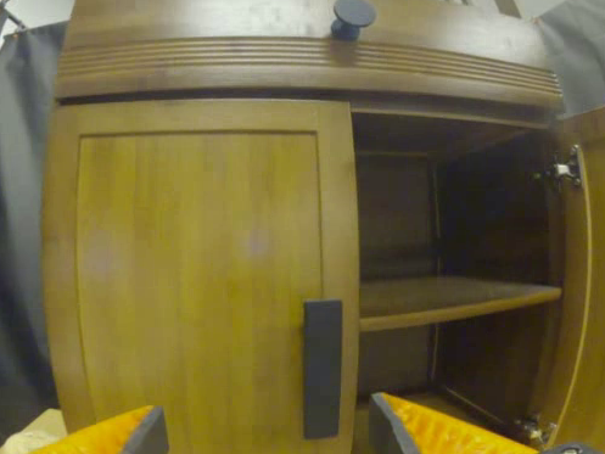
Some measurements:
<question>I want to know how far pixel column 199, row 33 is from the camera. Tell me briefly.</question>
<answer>Around 12.9 in.</answer>
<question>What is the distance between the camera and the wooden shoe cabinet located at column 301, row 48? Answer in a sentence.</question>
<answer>It's roughly 13.5 in from the lens.</answer>
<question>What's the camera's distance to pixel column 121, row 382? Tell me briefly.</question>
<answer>Somewhere near 12.0 in.</answer>
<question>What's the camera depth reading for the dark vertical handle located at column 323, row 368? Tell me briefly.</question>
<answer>Close to 12.7 in.</answer>
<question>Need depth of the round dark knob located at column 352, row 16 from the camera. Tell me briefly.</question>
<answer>About 12.9 in.</answer>
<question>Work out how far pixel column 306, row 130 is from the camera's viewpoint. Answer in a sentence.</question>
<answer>That's 13.5 in.</answer>
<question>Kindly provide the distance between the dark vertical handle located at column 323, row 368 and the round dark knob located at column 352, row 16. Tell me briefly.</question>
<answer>approx 14.7 in</answer>
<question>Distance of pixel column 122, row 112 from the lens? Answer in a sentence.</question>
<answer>Pixel column 122, row 112 sits about 12.3 in away.</answer>
